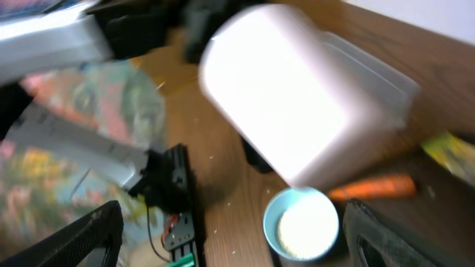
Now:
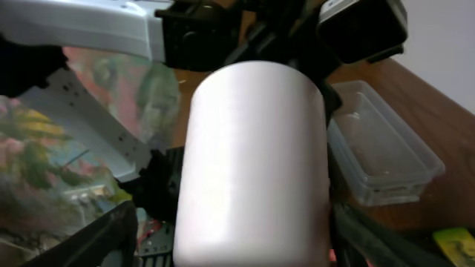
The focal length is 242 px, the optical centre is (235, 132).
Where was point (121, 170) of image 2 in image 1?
[124, 177]
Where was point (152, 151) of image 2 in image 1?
[147, 152]
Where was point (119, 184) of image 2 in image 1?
[129, 192]
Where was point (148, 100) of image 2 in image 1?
[134, 113]
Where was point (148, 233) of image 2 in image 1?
[169, 229]
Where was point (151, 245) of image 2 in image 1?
[175, 238]
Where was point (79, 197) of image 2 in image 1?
hidden
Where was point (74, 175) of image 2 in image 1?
[86, 206]
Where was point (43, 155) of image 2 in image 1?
[50, 197]
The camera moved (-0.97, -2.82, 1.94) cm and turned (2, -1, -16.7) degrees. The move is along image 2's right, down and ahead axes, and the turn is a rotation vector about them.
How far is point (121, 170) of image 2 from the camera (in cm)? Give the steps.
In image 1: (124, 177)
Lens distortion: small
Without the rotation = (124, 177) rotated by (-2, 1, 16.7) degrees = (119, 152)
Disparity in y = 152 - 170 = -18 px
Pixels from centre = 152 - 132 = 20 px
Depth = (focal length * move down - pixels from centre * move ahead) / disparity = (242 * (-2.82) - 20 * 1.94) / (-18) = (-682.44 - 38.8) / (-18) = -721.24 / (-18) = 40.1 cm
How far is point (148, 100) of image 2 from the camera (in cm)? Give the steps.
In image 1: (134, 113)
Lens distortion: small
Without the rotation = (134, 113) rotated by (-2, 1, 16.7) degrees = (148, 94)
Disparity in y = 94 - 100 = -6 px, too small to triangulate
Estimated depth ≈ 109.3 cm
